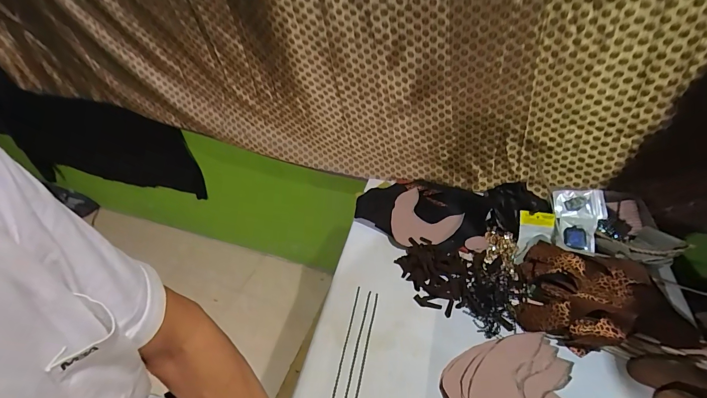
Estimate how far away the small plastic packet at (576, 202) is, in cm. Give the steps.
Endpoints: (553, 205), (606, 205)
Actual size ≈ 12.0 cm
Size in pixels = 606 − 553 = 53 px
Focal length ≈ 330 px
Depth = focal length × actual size / size in pixels = 330 × 12.0 / 53 = 74.7 cm
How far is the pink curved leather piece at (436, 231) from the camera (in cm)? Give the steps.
Endpoints: (391, 217), (463, 217)
Actual size ≈ 17.5 cm
Size in pixels = 463 − 391 = 72 px
Depth = focal length × actual size / size in pixels = 330 × 17.5 / 72 = 80.2 cm
